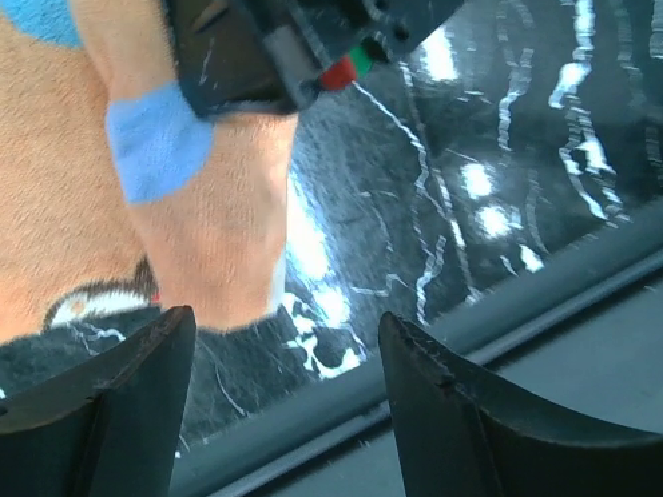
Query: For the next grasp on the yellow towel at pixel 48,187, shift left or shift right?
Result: With the gripper as reference, the yellow towel at pixel 48,187 sits to the left.
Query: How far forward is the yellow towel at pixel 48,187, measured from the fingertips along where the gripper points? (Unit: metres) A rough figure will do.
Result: The approach-axis offset between the TCP and the yellow towel at pixel 48,187 is 0.05 m.
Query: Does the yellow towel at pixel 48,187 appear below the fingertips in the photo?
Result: No.
